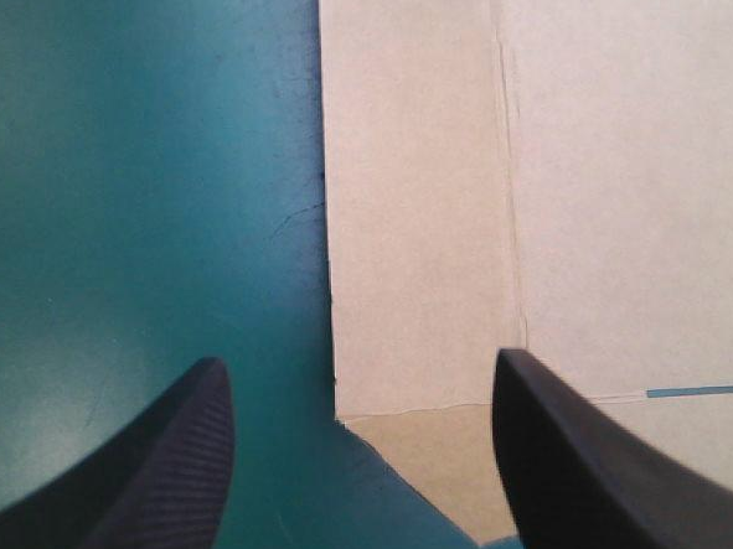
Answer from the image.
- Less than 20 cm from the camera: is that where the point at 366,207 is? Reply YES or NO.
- NO.
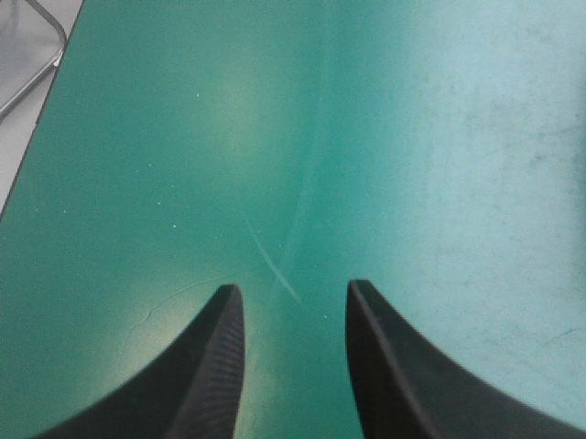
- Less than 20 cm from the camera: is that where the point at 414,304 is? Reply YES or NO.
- NO.
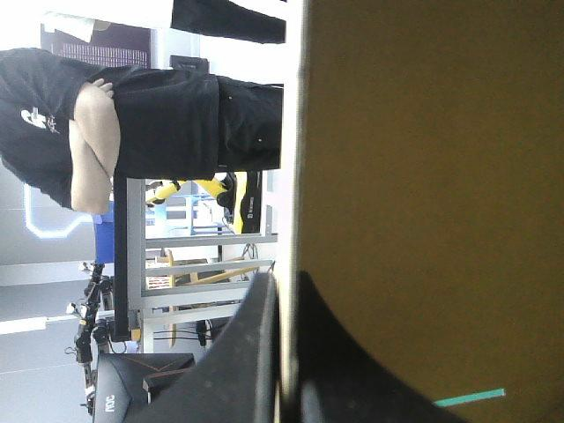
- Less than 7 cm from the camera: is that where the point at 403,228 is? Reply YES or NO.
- NO.
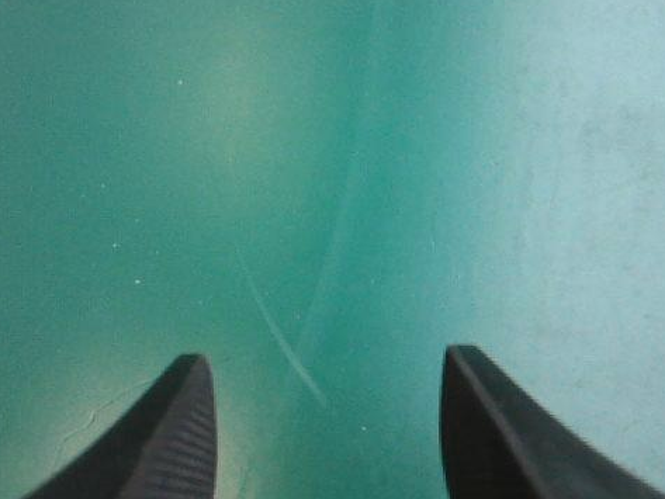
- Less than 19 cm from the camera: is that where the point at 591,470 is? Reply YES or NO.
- YES.
